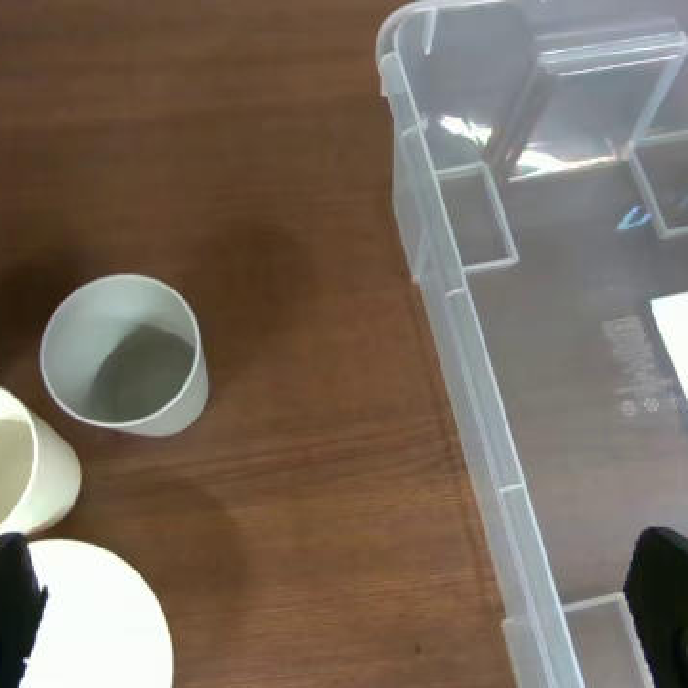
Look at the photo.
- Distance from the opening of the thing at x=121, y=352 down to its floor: 8.2 cm
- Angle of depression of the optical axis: 71 deg
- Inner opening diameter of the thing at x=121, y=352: 7.2 cm
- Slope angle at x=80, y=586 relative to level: 48 deg
